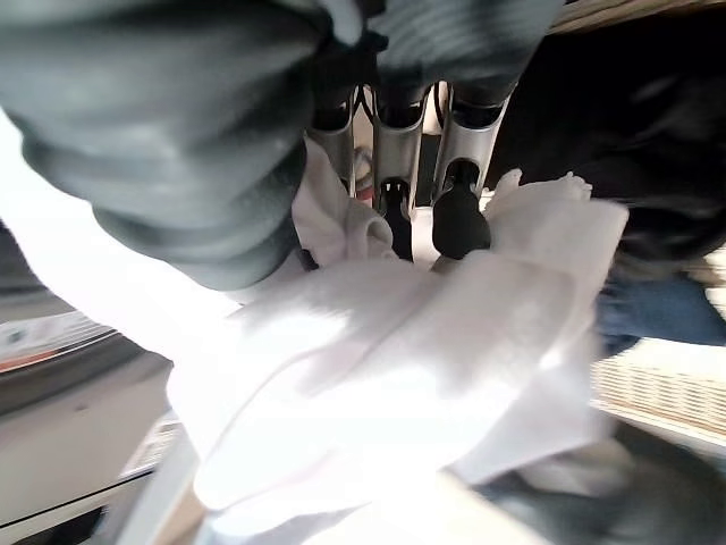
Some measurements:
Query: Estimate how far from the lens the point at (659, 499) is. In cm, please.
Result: It's about 15.5 cm away.
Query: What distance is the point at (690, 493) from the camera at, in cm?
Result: Maybe 15.8 cm.
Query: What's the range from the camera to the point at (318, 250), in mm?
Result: Around 108 mm.
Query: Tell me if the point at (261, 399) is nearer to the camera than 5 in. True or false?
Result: True.
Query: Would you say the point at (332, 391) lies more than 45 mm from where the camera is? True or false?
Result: True.
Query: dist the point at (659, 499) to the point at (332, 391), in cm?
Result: Around 17.1 cm, point to point.
